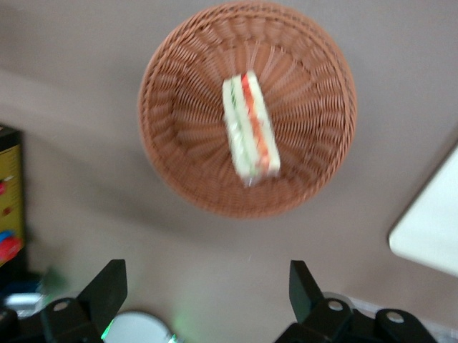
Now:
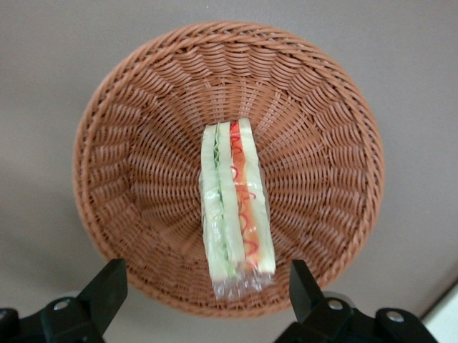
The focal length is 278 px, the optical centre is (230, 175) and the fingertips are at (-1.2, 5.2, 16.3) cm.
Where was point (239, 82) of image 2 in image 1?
[243, 44]
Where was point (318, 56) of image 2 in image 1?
[296, 17]
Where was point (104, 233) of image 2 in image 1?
[165, 166]
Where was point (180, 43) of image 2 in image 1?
[198, 24]
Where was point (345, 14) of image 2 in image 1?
out of view
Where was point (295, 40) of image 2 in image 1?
[277, 8]
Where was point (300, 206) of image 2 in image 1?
[301, 131]
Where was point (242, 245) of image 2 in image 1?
[257, 153]
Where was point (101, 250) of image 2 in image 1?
[165, 180]
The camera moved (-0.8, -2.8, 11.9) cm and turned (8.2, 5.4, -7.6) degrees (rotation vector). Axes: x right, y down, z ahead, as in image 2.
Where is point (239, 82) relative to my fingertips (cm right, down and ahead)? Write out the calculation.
In image 1: (243, 44)
Lens distortion: small
Corrected for the turn = (243, 44) rotated by (-8.2, -5.4, 7.6) degrees = (231, 91)
Disparity in y = 91 - 82 = 9 px, too small to triangulate
Depth by eye ≈ 27.7 cm
Right of the camera = (x - centre x) · depth / focal length = (239 - 230) · 27.7 / 278 = 0.9 cm
Down from the camera = (y - centre y) · depth / focal length = (82 - 175) · 27.7 / 278 = -9.3 cm
From the fingertips = (right, down, depth) - fingertips = (0.9, -9.3, 27.7) - (-1.2, 5.2, 16.3) = (2.1, -14.5, 11.4) cm
Between the fingers? no
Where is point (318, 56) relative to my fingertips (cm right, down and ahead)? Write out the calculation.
In image 1: (296, 17)
Lens distortion: small
Corrected for the turn = (296, 17) rotated by (-8.2, -5.4, 7.6) degrees = (282, 76)
Disparity in x = 282 - 318 = -36 px
Pixels from centre = 282 - 230 = 52 px
Depth = (focal length · move right - pixels from centre · move ahead) / disparity = (278 · (-0.8) - 52 · 11.9) / (-36) = (-222.4 - 618.8) / (-36) = -841.2 / (-36) = 23.4 cm
Right of the camera = (x - centre x) · depth / focal length = (318 - 230) · 23.4 / 278 = 7.4 cm
Down from the camera = (y - centre y) · depth / focal length = (56 - 175) · 23.4 / 278 = -10.0 cm
From the fingertips = (right, down, depth) - fingertips = (7.4, -10.0, 23.4) - (-1.2, 5.2, 16.3) = (8.6, -15.2, 7.1) cm
Between the fingers? no
